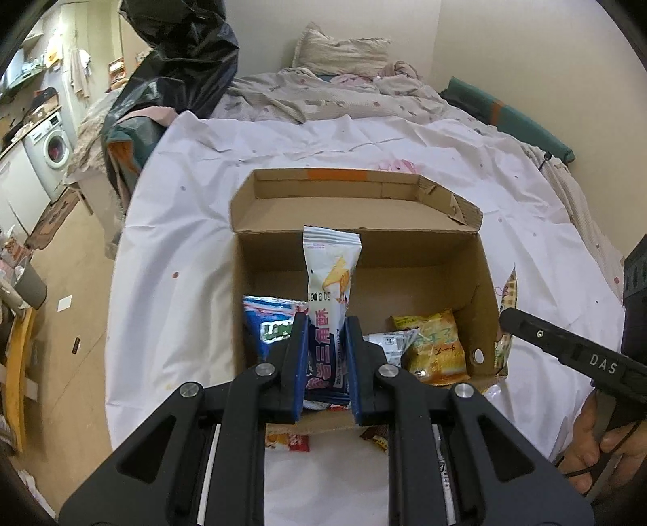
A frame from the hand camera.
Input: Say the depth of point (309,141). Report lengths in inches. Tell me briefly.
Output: I'd estimate 27 inches.
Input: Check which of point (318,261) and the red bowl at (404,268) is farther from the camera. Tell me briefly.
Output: I'd need a view that shows the red bowl, and this one doesn't.
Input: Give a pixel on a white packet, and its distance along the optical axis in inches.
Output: (330,300), 4 inches
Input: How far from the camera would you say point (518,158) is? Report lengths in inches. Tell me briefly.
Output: Looks like 23 inches.
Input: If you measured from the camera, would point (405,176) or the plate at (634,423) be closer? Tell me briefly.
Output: This photo doesn't show any plate.
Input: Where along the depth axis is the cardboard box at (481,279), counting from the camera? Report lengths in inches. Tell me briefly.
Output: The cardboard box at (481,279) sits about 10 inches away.
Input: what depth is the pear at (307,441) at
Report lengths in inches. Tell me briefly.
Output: I don't see a pear.
